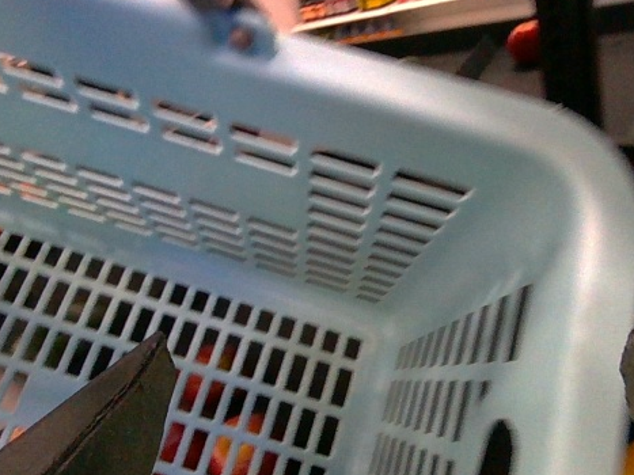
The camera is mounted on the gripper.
Prompt: Now determine: pixel (3, 342) or the basket at (477, 232), which is farther from the camera?
(A) pixel (3, 342)
(B) the basket at (477, 232)
Response: (A)

Prompt: Pick the nearer of pixel (534, 228) and pixel (236, 144).
(A) pixel (534, 228)
(B) pixel (236, 144)
Response: (A)

Prompt: Tell me if pixel (98, 474) is farther away than pixel (618, 322).
(A) No
(B) Yes
Response: (A)

Prompt: What distance is pixel (299, 45) from the camera at?
(A) 16.3 cm
(B) 28.4 cm
(C) 49.5 cm
(D) 86.3 cm
Response: (A)

